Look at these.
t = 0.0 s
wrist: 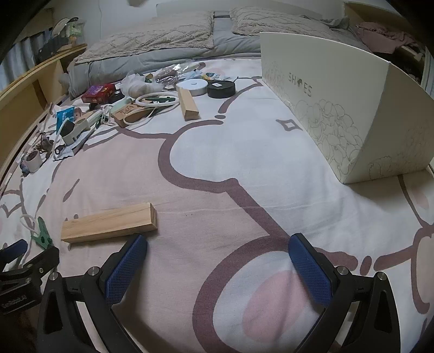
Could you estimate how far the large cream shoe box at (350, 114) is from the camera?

3.7in

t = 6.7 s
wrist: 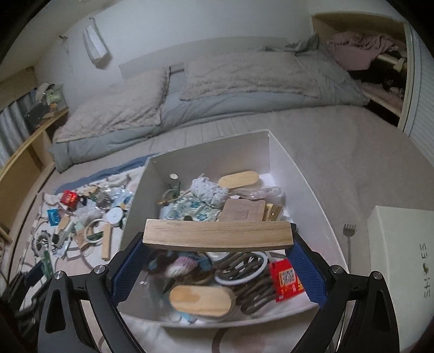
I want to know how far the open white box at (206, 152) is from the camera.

13.6in

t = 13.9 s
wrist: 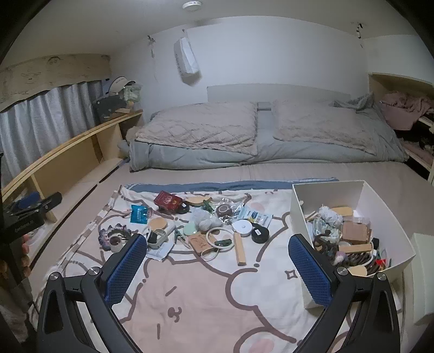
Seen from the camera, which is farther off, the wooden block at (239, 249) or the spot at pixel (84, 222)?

The spot at pixel (84, 222)

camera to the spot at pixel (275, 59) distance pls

35.1in

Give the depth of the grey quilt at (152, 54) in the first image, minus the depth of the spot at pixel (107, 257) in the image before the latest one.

8.7in

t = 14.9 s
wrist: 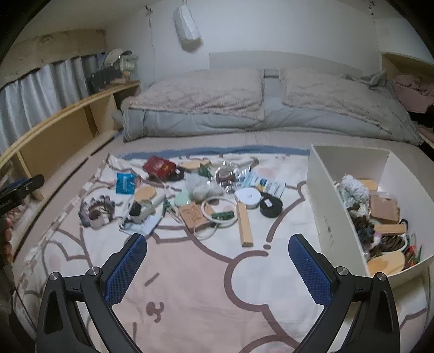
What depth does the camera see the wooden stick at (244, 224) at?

12.0in

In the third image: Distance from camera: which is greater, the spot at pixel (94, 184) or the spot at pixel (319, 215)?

The spot at pixel (94, 184)

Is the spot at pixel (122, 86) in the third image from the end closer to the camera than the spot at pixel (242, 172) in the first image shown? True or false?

False

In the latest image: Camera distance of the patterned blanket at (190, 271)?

9.9in

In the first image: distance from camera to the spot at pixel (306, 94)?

6.0in

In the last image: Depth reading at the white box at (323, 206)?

10.2in

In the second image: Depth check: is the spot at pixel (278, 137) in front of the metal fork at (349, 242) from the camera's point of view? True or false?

False

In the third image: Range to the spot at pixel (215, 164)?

33.8in

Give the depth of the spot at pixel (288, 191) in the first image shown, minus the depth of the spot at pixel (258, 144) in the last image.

-19.6in

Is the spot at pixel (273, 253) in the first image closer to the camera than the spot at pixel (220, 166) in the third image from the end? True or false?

True

